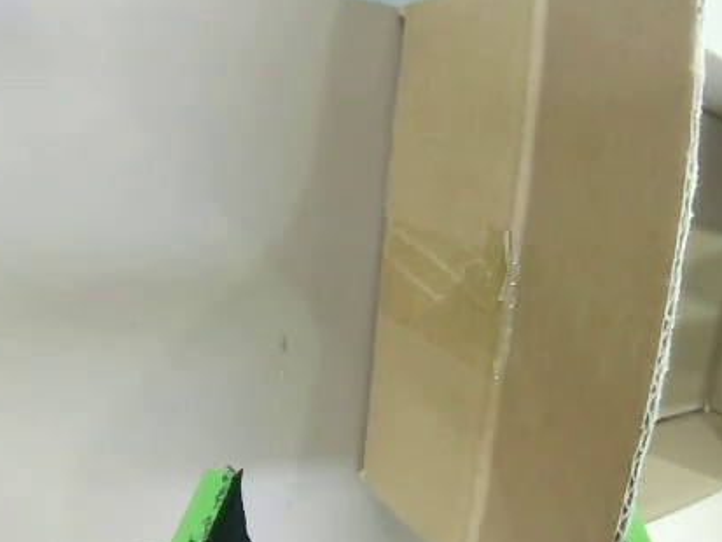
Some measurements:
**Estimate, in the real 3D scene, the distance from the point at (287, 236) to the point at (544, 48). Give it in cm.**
14.7cm.

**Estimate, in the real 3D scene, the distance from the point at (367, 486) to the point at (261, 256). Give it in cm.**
14.8cm.

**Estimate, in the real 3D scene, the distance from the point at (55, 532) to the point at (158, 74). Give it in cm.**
21.8cm.

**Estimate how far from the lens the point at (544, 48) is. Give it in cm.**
20.4cm.

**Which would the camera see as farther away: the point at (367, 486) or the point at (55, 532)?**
The point at (367, 486).

